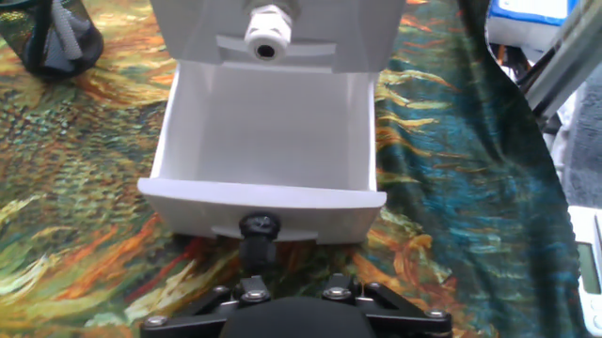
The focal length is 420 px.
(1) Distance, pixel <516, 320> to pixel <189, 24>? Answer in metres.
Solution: about 0.335 metres
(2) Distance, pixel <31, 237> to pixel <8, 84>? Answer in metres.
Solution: about 0.175 metres
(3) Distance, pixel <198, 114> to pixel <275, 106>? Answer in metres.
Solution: about 0.077 metres
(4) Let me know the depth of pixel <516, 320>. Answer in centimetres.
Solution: about 34.0 centimetres
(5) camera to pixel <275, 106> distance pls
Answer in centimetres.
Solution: about 42.2 centimetres
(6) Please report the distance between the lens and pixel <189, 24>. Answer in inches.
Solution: about 11.5 inches
